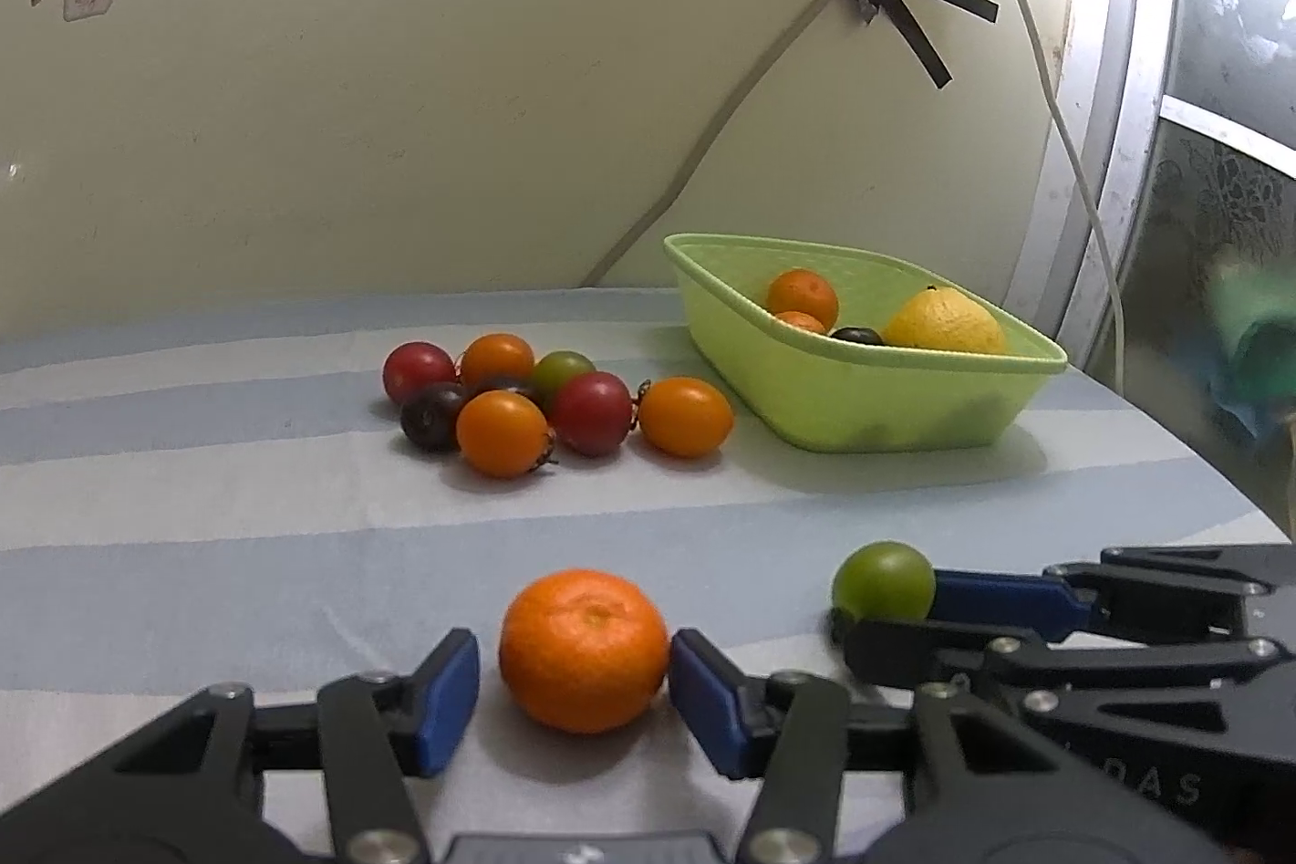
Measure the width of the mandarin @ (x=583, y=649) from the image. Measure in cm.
Somewhere near 3.6 cm.

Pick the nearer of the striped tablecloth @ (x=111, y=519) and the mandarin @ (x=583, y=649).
Closer: the mandarin

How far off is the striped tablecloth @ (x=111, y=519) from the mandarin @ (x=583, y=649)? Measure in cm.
approx 18.8 cm

